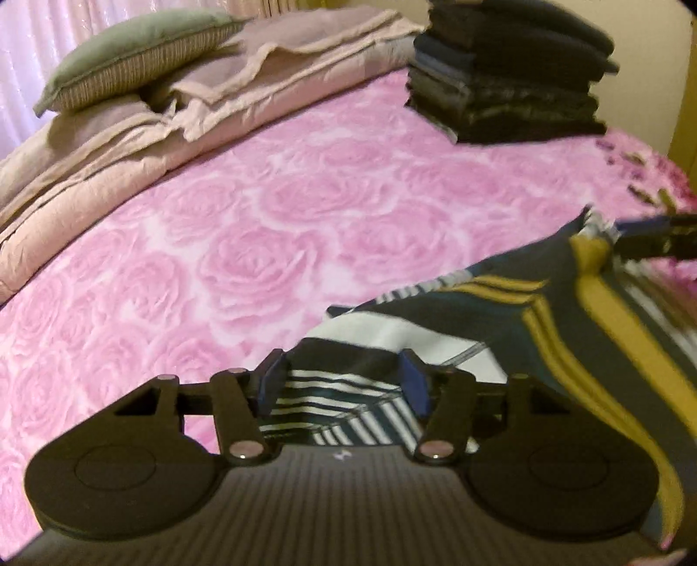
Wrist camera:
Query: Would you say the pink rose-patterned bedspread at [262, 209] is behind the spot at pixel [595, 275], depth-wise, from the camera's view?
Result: yes
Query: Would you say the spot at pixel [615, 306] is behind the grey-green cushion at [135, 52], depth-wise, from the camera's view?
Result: no
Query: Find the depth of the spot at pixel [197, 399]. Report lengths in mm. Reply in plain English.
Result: Looking through the camera, the spot at pixel [197, 399] is about 83 mm away.
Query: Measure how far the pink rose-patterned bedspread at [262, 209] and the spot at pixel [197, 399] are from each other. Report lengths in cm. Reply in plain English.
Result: In the real scene, the pink rose-patterned bedspread at [262, 209] and the spot at pixel [197, 399] are separated by 29 cm, point to point.
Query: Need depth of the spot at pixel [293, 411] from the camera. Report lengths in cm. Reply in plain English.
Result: The spot at pixel [293, 411] lies at roughly 15 cm from the camera.
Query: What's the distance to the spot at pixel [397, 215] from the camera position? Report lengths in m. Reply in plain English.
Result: Relative to the camera, the spot at pixel [397, 215] sits at a depth of 0.32 m.
